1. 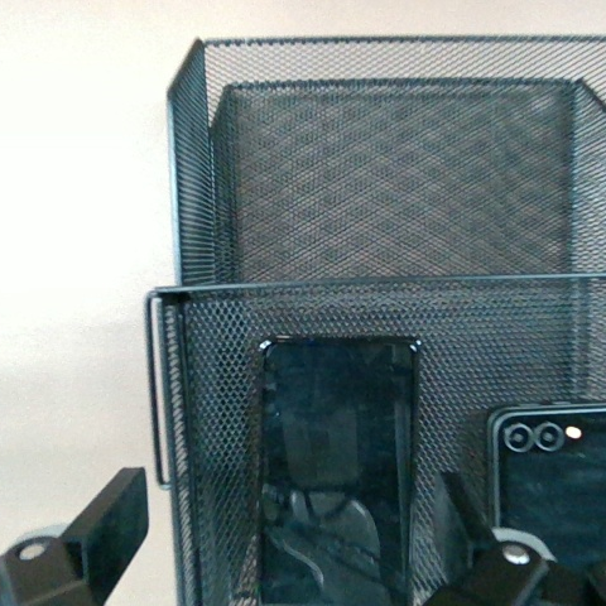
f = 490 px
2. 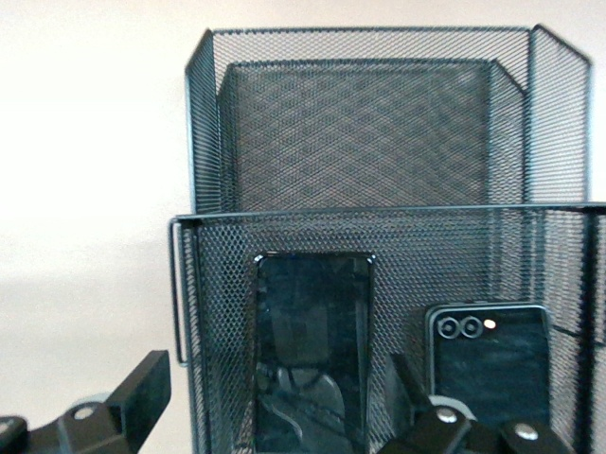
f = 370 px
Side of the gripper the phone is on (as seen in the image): right
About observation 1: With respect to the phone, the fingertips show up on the left side of the frame.
